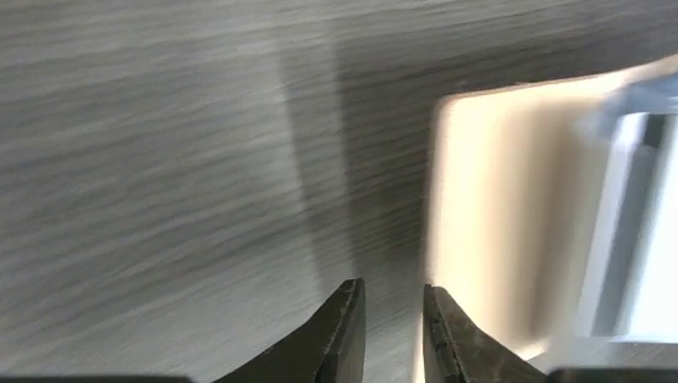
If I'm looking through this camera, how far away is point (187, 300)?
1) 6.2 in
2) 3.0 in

1

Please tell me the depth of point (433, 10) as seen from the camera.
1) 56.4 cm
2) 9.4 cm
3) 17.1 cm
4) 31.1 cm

3

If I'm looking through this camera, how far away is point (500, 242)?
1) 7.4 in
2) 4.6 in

1

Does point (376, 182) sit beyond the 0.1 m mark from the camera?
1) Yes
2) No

1

